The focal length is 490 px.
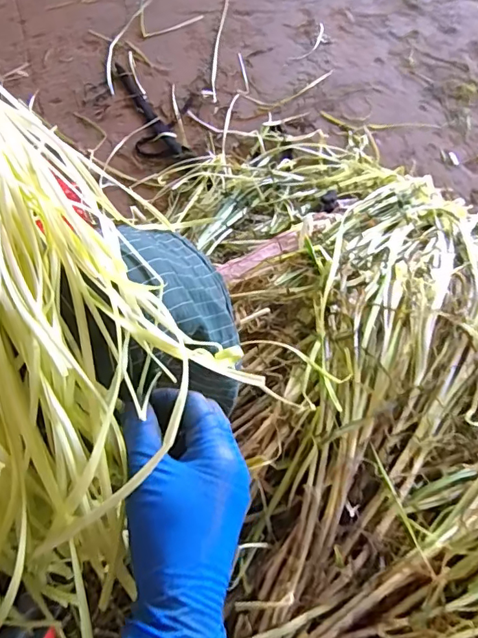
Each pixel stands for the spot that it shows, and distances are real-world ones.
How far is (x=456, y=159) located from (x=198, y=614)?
94.3 cm

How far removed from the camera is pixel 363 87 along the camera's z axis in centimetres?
101.1

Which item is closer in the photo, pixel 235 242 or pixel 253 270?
pixel 253 270

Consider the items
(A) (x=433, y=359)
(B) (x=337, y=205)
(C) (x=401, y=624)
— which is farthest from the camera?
(B) (x=337, y=205)

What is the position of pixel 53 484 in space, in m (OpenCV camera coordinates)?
(-0.104, 0.089, 0.273)

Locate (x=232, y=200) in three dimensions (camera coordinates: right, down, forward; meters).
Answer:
(-0.016, -0.208, 0.828)

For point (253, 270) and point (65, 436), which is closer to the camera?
point (65, 436)

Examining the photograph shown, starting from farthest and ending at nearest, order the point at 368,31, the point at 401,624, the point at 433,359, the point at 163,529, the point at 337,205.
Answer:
the point at 368,31, the point at 337,205, the point at 433,359, the point at 401,624, the point at 163,529

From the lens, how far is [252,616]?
50.1 centimetres

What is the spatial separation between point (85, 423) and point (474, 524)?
387mm

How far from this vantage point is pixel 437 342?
57.5 cm

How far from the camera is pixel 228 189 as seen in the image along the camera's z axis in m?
0.831

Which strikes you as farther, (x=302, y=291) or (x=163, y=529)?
(x=302, y=291)

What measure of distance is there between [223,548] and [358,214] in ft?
1.763

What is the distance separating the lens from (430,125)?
993 millimetres

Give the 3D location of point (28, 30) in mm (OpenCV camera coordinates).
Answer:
(-461, -635, 932)

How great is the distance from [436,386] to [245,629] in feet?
0.972

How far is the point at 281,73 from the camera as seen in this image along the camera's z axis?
3.290ft

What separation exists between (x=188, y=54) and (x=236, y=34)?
13.5 centimetres

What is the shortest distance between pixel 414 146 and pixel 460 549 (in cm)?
71.8

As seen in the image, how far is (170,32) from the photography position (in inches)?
39.37

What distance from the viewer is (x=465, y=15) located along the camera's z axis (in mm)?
1136

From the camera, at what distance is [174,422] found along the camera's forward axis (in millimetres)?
270
